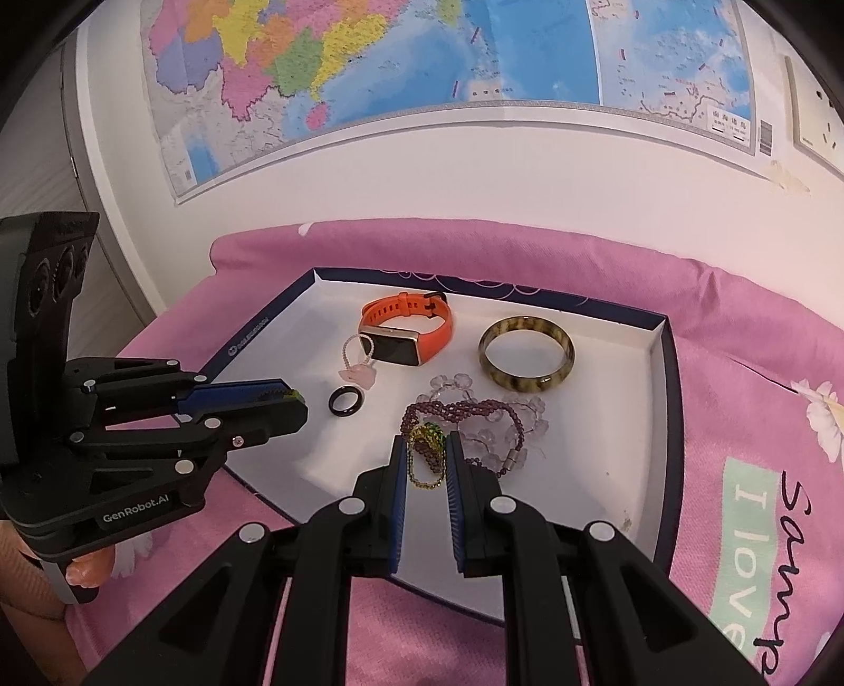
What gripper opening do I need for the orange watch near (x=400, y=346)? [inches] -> 2.4 in.
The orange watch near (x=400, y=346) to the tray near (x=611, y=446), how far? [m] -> 0.137 m.
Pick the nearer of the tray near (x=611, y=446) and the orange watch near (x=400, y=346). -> The tray.
